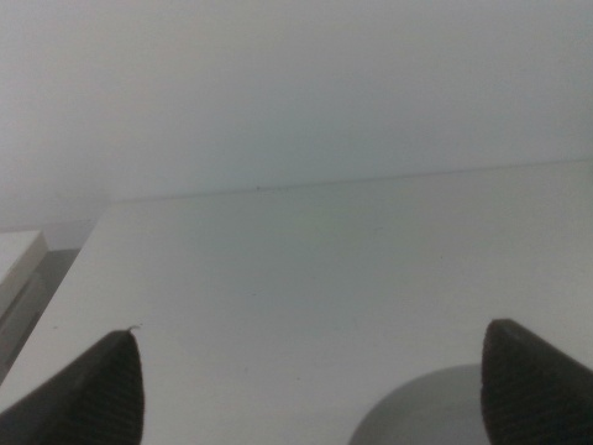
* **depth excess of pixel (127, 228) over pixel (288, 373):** 8.7 inches
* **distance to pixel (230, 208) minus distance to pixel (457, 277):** 6.1 inches
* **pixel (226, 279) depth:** 19.2 inches
